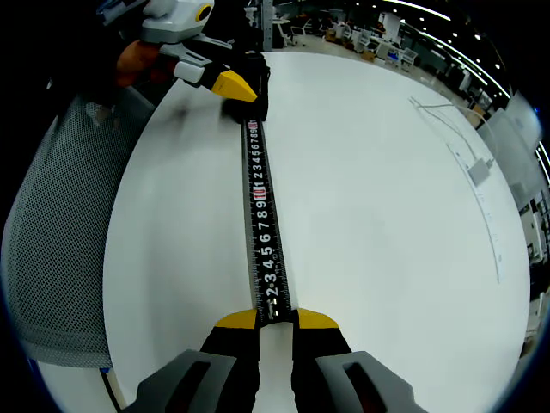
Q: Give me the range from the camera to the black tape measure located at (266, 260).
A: 120 mm
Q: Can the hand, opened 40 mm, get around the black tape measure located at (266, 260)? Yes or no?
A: yes
